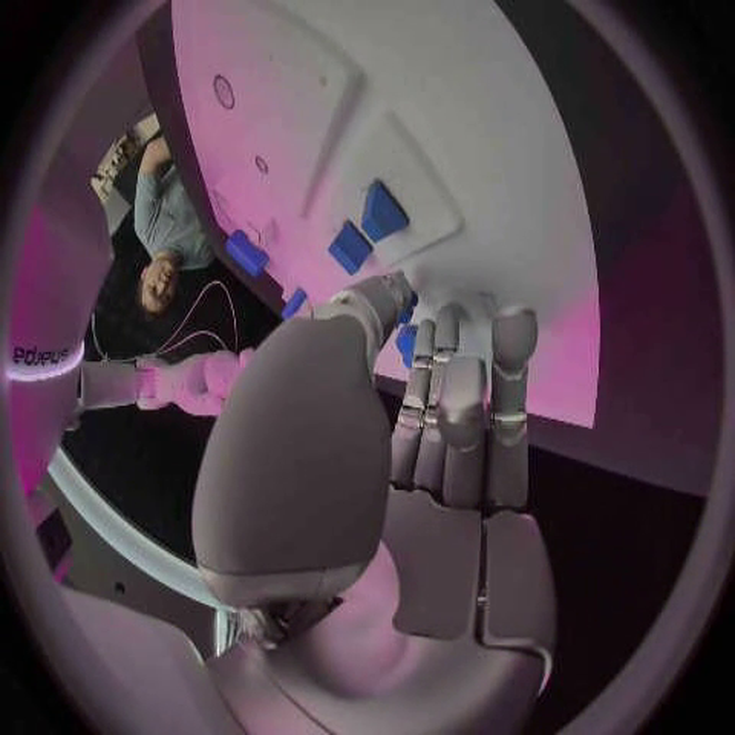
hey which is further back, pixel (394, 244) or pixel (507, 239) pixel (394, 244)
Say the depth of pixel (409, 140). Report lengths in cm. ~6.6 centimeters
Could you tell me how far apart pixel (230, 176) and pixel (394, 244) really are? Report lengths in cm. ~17.2 centimeters
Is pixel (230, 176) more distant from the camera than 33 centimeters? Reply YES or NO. NO
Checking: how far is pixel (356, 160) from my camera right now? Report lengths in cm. ~8.0 centimeters
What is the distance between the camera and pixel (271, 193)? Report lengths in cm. ~13.4 centimeters
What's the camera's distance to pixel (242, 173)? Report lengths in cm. ~12.6 centimeters
